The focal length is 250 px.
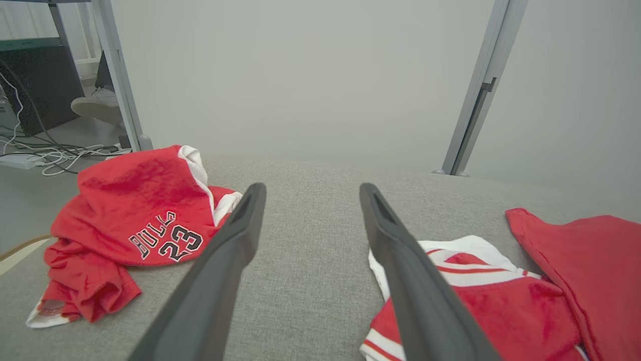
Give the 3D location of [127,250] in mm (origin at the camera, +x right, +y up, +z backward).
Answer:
(-176, -70, -219)

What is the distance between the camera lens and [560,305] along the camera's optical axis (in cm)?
16.7

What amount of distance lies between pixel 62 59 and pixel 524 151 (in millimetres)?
2036

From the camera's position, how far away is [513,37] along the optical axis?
0.538m

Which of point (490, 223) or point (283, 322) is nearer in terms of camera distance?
point (283, 322)

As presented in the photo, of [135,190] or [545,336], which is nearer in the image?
[545,336]

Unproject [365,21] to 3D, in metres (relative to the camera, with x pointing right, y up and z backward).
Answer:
(0.107, 0.358, -0.567)

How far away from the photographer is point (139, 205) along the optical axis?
25.2 centimetres

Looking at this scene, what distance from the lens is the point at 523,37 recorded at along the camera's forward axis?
534 mm

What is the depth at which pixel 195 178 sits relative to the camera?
26.0 cm

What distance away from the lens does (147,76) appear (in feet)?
2.339

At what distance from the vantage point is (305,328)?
0.182 meters

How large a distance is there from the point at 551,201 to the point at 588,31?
45.9 centimetres

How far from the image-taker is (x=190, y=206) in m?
0.265

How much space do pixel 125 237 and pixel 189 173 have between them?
0.081 meters

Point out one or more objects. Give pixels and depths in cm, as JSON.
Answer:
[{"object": "table leg", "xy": [120, 74], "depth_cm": 72.2}, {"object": "garment", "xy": [501, 300], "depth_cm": 16.6}, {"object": "jersey", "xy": [129, 221], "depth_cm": 23.9}]

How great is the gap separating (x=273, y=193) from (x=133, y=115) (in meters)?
0.745

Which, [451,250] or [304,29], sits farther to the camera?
[304,29]
